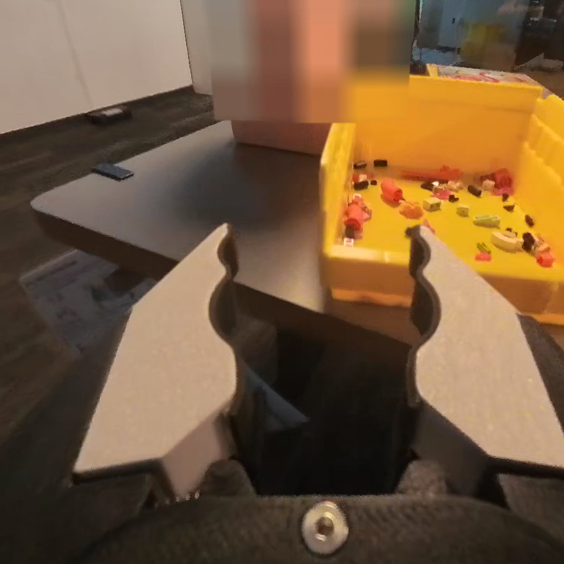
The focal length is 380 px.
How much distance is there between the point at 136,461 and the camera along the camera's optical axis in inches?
2.60

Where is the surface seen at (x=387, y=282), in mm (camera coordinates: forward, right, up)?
(236, 69, 0)

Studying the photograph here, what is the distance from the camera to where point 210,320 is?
3.65 inches

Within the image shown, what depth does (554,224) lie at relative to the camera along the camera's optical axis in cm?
31.1

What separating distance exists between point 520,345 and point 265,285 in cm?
21.9

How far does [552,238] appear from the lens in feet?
1.013

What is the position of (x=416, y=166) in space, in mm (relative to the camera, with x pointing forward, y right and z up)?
(450, 170, 144)

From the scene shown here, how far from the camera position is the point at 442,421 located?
0.216 feet

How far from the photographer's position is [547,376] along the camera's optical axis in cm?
7.1

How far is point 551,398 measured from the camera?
67 millimetres

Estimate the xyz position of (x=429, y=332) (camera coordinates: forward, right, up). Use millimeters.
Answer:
(92, 38, -13)

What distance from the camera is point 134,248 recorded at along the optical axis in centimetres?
33.6

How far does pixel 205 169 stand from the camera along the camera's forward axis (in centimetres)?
45.2
